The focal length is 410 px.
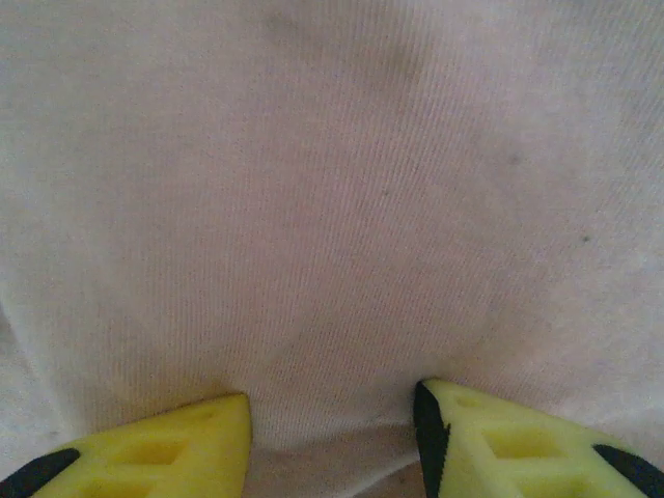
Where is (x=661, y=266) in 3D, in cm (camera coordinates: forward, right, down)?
(8.2, 6.8, 0.3)

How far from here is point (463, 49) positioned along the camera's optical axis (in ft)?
0.215

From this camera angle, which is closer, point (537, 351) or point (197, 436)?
point (197, 436)

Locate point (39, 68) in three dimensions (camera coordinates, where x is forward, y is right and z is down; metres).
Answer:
(0.066, -0.047, -0.029)

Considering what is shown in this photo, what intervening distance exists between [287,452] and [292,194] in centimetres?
6.1

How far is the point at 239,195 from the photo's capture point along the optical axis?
0.070m

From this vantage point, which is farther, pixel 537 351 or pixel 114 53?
pixel 537 351

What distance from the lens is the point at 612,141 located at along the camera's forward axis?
0.072 meters

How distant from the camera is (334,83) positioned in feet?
0.223

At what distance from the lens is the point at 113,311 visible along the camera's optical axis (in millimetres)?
76

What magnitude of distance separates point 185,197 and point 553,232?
0.225 ft

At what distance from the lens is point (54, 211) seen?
0.071 meters

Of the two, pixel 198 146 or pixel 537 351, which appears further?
pixel 537 351

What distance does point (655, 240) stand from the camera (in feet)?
0.259

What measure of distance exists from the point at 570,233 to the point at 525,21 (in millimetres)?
39

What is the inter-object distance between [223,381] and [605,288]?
8.0 centimetres

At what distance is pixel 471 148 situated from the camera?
7.2cm

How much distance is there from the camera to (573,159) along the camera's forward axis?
0.073m

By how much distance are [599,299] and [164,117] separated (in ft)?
0.303

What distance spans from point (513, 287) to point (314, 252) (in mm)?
40

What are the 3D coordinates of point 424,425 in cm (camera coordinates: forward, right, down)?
(7.8, 1.9, 3.4)
